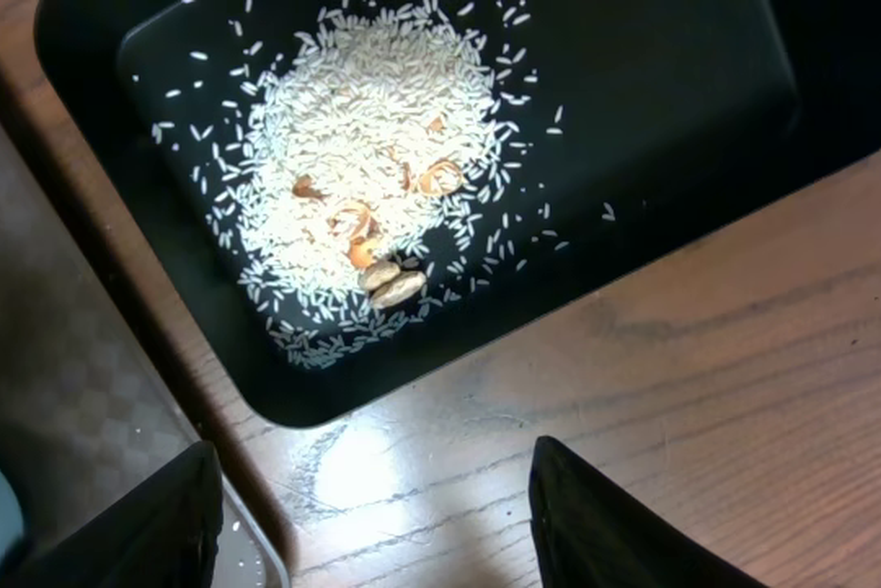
Question: Does the black tray at 705,131 lie left or right of the jaws?
Answer: right

Question: Up or down in the image to point at the black tray at 705,131?
Answer: up

Question: Is the black tray at 705,131 beyond where the jaws end up after a 300 mm advance along their pointing direction? Write 1 for yes and 0 for no.
Answer: 0

